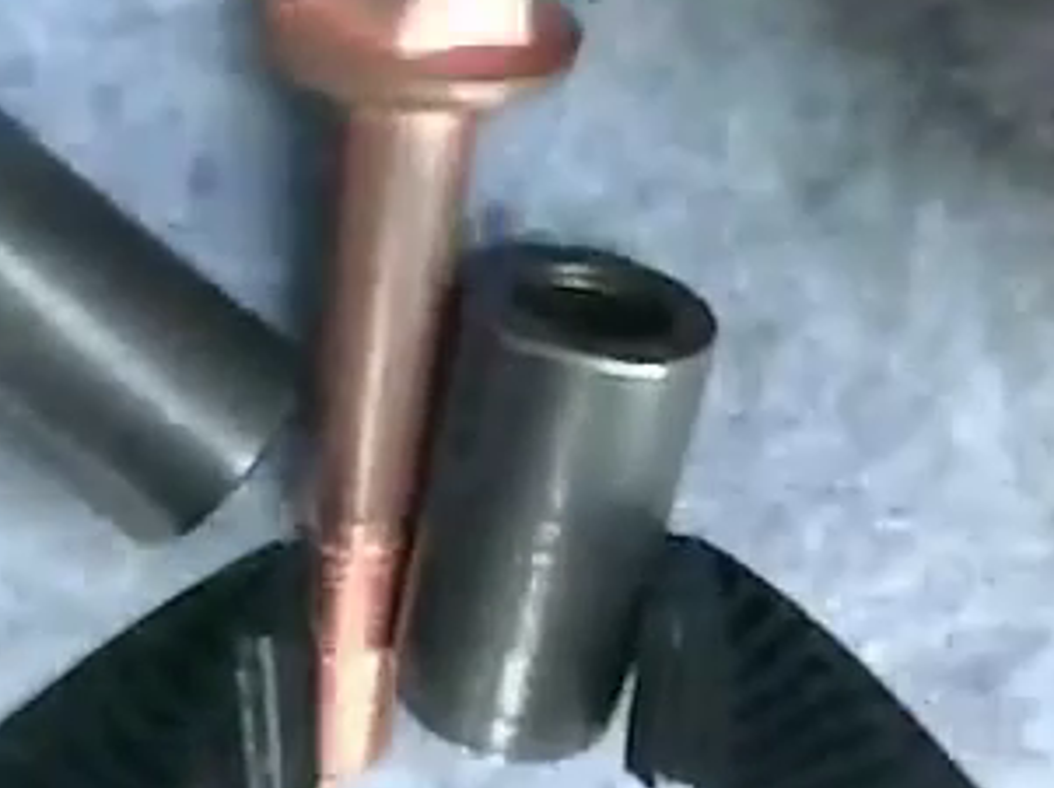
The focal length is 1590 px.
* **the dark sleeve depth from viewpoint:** 12.3 cm
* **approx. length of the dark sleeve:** 4.2 cm
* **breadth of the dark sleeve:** 2.0 cm
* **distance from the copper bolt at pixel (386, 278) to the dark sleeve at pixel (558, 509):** 2.2 cm
